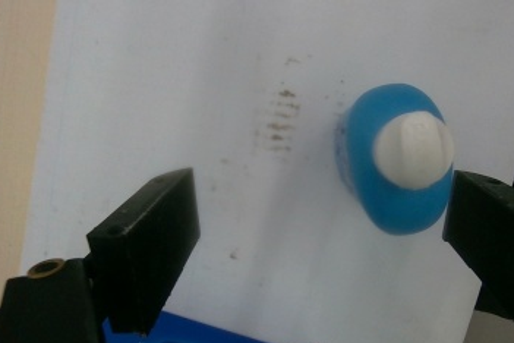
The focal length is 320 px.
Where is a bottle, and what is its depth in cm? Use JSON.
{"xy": [399, 167], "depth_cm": 13.4}
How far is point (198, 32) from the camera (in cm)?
32.6
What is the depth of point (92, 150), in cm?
34.8
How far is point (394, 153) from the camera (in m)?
0.13
